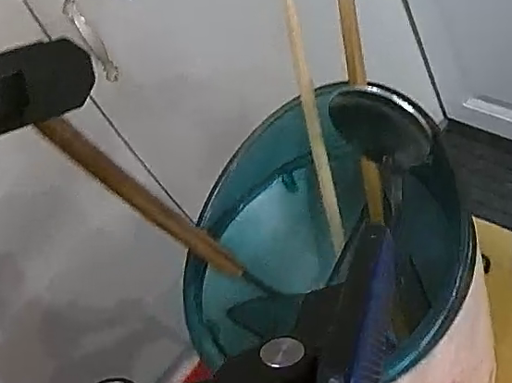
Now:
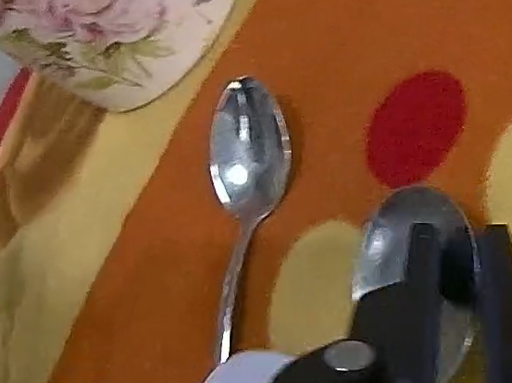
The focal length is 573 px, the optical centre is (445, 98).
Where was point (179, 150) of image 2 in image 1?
out of view
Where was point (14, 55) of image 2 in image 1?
out of view
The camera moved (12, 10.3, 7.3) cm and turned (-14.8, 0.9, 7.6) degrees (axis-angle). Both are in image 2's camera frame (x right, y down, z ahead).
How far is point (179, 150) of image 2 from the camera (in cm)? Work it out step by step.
Same point in image 1: out of view, so can't triangulate
Depth by eye ≈ 18.5 cm
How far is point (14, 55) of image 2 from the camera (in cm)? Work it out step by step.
Same point in image 1: out of view, so can't triangulate
Depth by eye ≈ 16.5 cm
